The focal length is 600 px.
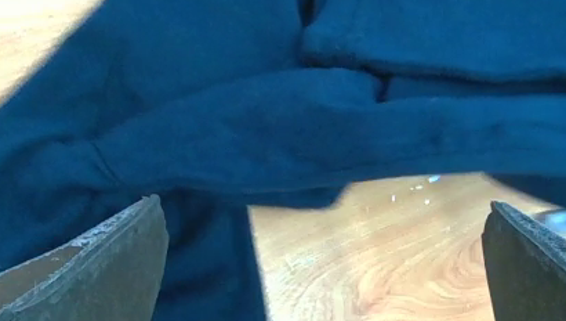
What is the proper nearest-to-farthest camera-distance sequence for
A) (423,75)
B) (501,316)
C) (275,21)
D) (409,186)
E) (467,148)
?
(501,316) → (467,148) → (423,75) → (275,21) → (409,186)

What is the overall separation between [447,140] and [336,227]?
0.252 ft

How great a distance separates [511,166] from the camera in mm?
188

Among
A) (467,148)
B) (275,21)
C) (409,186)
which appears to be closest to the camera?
(467,148)

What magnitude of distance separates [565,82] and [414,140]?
6.0cm

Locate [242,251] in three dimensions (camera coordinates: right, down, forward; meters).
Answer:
(-0.015, 0.034, 0.227)

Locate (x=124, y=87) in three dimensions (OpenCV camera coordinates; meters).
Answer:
(-0.056, -0.026, 0.219)

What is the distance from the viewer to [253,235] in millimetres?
236

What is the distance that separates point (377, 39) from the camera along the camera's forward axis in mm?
225

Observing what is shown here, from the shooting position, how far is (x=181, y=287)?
21.4 centimetres

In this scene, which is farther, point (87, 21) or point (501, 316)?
point (87, 21)

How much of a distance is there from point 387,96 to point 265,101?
0.046m

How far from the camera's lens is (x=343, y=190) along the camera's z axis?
0.837 feet

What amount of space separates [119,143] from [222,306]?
2.67 inches

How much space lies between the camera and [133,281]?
0.416 ft

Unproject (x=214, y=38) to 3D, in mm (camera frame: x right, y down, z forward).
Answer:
(-26, -47, 231)

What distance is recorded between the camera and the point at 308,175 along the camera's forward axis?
0.675ft

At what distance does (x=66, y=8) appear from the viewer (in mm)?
238

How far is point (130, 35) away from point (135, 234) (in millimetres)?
117

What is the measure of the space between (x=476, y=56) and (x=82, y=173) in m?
0.143

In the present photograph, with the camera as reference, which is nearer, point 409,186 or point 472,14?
point 472,14

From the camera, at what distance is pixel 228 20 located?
0.769ft
